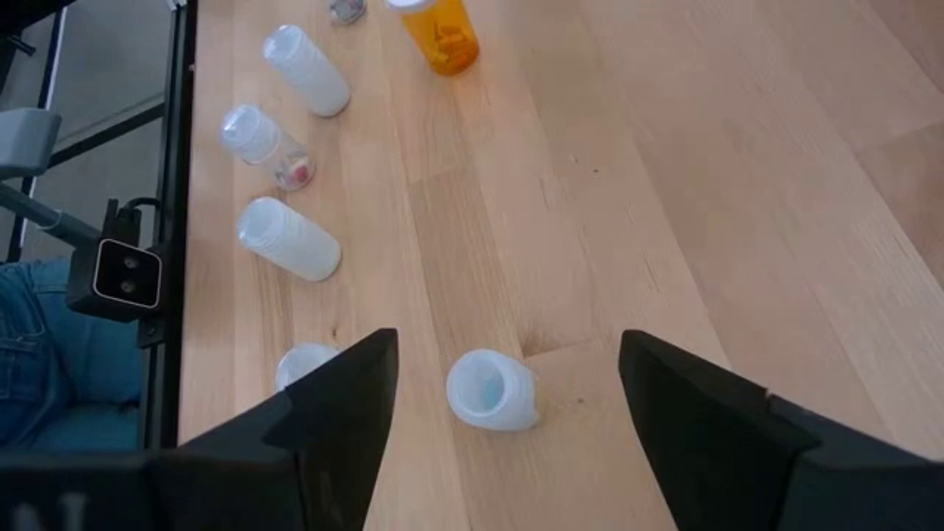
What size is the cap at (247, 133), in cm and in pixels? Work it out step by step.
Real size ≈ 3.1 cm
Edge pixels: (235, 152), (263, 113)
Size in the image = √((263 - 235)² + (152 - 113)²) = 48 px
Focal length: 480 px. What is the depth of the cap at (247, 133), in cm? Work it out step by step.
Distance from the camera = focal length × real size / size in the image = 480 × 3.1 / 48 = 31.0 cm
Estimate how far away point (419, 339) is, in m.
0.279
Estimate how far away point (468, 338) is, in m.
0.270
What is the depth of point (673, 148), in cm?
27.0
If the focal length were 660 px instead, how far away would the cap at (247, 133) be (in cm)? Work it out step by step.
Distance from the camera = focal length × real size / size in the image = 660 × 3.1 / 48 = 42.6 cm
